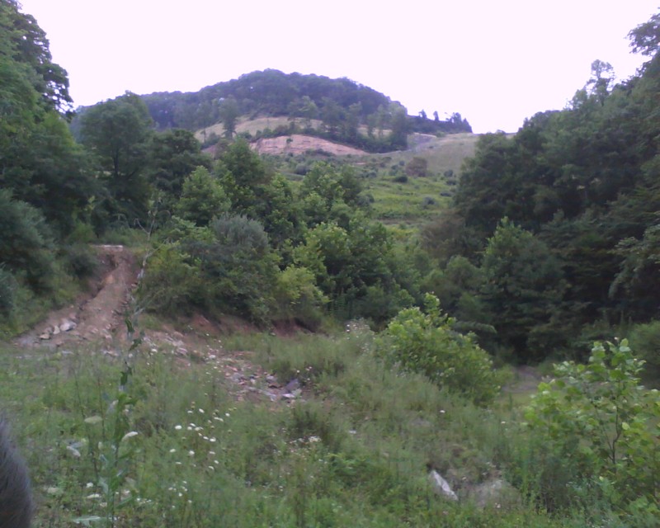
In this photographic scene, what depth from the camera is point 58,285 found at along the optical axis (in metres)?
13.6

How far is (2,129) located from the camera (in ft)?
44.3

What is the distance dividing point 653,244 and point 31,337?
14.8m

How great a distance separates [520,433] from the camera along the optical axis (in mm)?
7652

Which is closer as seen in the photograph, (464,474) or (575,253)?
(464,474)

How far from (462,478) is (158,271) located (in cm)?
1028

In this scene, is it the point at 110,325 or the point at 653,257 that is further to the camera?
the point at 653,257

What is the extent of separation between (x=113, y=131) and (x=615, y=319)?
18.5 meters

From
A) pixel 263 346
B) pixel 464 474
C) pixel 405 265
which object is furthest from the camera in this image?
pixel 405 265

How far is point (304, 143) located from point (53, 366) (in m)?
66.9

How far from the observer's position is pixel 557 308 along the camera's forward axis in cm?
2234

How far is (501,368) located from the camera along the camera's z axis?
66.5 feet

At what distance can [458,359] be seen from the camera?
445 inches

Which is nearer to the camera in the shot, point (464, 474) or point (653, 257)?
point (464, 474)

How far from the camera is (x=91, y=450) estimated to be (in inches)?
188

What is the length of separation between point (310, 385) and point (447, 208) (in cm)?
2487

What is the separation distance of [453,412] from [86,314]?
8.39 metres

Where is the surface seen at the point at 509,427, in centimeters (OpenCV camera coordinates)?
(232, 212, 798)

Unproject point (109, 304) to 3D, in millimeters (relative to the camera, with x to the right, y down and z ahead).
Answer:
(-5077, 920, 14219)

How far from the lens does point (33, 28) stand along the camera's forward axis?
2158 cm

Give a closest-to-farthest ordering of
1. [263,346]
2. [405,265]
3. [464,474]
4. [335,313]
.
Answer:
[464,474] < [263,346] < [335,313] < [405,265]

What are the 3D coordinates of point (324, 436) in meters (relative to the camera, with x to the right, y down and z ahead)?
(-0.06, 1.96, 7.02)

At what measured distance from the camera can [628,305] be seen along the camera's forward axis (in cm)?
2194
